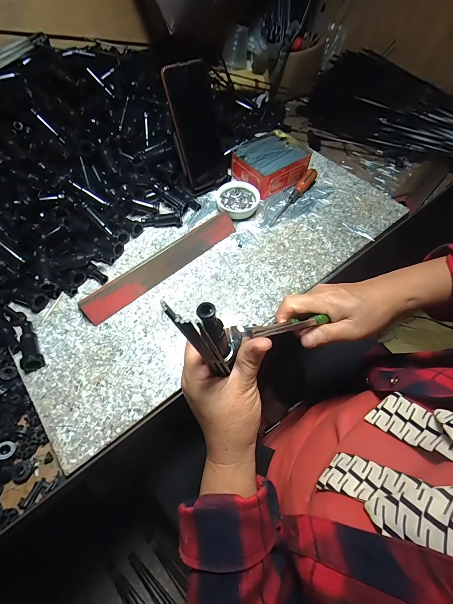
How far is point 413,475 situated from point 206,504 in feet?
0.52

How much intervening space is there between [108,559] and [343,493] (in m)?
0.99

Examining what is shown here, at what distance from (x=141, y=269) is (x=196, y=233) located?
0.10 meters

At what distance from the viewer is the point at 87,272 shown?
0.40 metres

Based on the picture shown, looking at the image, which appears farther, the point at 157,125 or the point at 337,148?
the point at 337,148

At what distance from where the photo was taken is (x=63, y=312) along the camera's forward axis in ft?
1.26

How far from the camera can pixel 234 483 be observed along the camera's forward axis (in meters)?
0.23

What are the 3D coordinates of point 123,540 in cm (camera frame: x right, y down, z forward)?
(-31.9, 73.7, 85.8)

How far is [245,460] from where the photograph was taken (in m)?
0.23

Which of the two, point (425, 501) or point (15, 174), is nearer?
point (425, 501)

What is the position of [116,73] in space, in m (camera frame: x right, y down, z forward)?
(-0.202, -0.420, 0.510)

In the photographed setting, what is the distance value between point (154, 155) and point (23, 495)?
51.5 cm

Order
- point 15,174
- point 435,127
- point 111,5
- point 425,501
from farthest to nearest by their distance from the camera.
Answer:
point 435,127 → point 111,5 → point 15,174 → point 425,501

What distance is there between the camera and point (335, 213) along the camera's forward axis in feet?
1.62

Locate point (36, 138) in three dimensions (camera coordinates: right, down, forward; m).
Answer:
(-0.315, -0.270, 0.458)

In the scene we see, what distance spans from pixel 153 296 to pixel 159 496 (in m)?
0.33

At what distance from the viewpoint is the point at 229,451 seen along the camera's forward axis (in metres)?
0.23

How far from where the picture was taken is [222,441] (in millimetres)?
228

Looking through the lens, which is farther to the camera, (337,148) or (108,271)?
(337,148)

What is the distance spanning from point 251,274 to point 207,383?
0.740 feet

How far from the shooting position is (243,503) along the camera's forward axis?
222 millimetres

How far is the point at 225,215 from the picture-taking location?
45.2 centimetres

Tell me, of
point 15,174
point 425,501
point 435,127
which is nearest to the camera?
point 425,501
